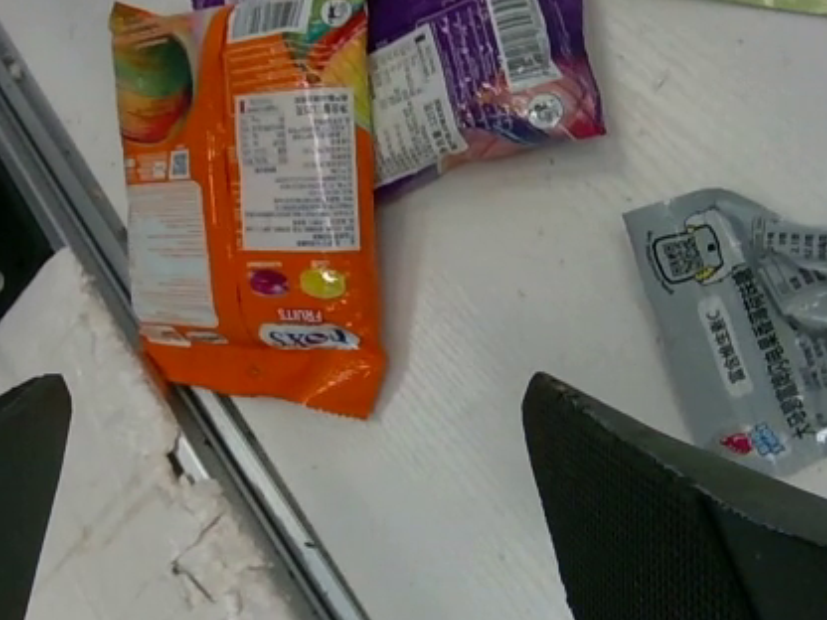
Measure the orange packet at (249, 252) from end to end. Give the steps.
Actual span ≈ 15.8 cm
Endpoints: (242, 4), (254, 394)
Span in pixels = √((254 − 242)² + (394 − 4)²) = 390 px
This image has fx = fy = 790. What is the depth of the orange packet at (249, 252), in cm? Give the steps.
Depth = focal length × actual span / span in pixels = 790 × 15.8 / 390 = 32.0 cm
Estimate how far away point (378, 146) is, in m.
0.30
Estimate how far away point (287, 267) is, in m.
0.30
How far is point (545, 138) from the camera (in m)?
0.27
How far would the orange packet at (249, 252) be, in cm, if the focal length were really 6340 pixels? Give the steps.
Depth = focal length × actual span / span in pixels = 6340 × 15.8 / 390 = 256.9 cm
